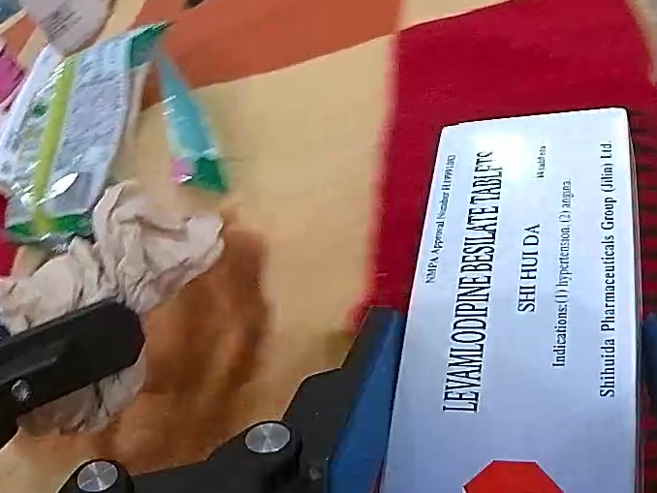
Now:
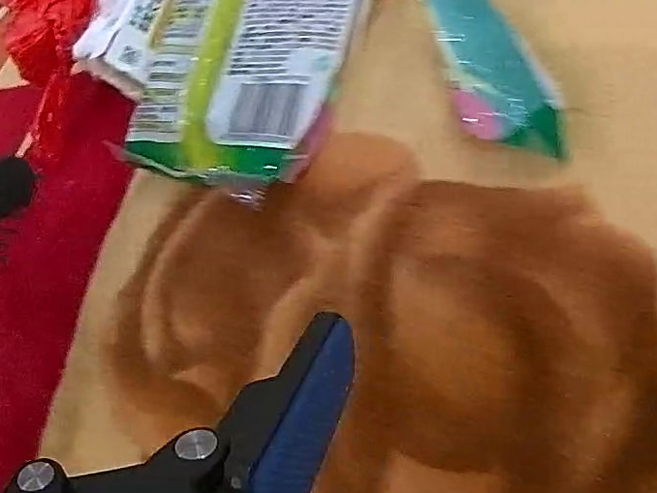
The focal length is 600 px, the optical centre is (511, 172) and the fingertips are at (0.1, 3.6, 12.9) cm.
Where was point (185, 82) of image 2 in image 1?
[32, 180]
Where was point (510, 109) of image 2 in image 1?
[193, 166]
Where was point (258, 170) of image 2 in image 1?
[68, 230]
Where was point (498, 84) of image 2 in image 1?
[191, 151]
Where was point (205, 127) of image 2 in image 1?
[43, 208]
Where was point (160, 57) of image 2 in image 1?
[20, 166]
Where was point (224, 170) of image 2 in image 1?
[52, 234]
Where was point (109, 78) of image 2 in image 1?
out of view
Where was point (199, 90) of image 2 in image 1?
[39, 184]
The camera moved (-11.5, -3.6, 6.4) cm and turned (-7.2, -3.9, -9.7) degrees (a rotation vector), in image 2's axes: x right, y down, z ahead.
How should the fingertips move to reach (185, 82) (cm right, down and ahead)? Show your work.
In image 1: (32, 180)
Lens distortion: too large to triangulate
Depth by eye ≈ 19.3 cm
Right of the camera ≈ -11.9 cm
Down from the camera ≈ -3.3 cm
From the fingertips = (right, down, depth) - fingertips = (-11.9, -3.3, 19.3) - (0.1, 3.6, 12.9) = (-12.0, -6.9, 6.4) cm
Would the fingertips close on that exact spot? no
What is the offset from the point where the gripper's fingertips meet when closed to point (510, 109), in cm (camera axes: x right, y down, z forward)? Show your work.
In image 1: (193, 166)
Lens distortion: too large to triangulate
Depth by eye ≈ 17.3 cm
Right of the camera = (x - centre x) · depth / focal length = (510 - 511) · 17.3 / 600 = 0.0 cm
Down from the camera = (y - centre y) · depth / focal length = (109 - 172) · 17.3 / 600 = -1.8 cm
From the fingertips = (right, down, depth) - fingertips = (0.0, -1.8, 17.3) - (0.1, 3.6, 12.9) = (-0.1, -5.4, 4.4) cm
Would the fingertips close on that exact spot? no
